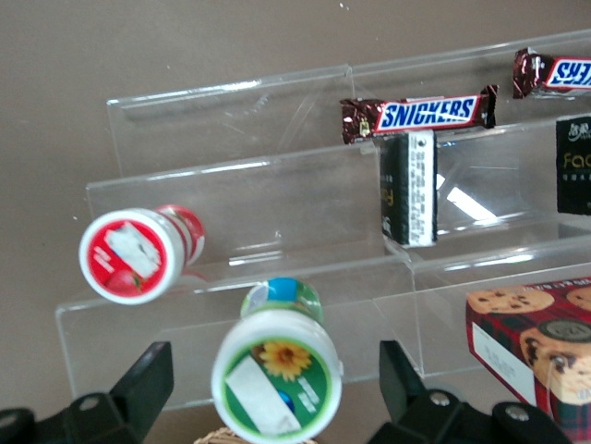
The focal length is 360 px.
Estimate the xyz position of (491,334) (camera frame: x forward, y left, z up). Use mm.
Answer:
(194, -106, -62)

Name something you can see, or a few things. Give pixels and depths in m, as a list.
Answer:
- green bottle (277, 371): 0.145 m

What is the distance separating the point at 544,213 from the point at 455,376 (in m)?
0.20

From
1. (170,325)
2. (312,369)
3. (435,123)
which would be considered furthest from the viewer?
(435,123)

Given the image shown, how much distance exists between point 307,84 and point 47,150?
0.27 meters

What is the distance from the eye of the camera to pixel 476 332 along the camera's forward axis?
0.698 ft

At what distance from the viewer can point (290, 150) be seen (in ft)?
1.20

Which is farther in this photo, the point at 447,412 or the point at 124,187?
the point at 124,187

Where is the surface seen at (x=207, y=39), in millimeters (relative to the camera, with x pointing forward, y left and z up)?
(354, 93, 183)

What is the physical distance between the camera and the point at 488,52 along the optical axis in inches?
14.21

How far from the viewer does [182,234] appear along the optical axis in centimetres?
22.7

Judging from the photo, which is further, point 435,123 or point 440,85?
point 440,85

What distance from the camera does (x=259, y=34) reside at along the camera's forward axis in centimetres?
35.5

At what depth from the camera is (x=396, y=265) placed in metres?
0.24

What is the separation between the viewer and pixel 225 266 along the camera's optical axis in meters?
0.36

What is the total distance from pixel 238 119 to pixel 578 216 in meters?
0.31

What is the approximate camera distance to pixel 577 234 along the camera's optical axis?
27.1 cm

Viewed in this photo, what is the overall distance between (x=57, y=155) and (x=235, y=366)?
335 millimetres
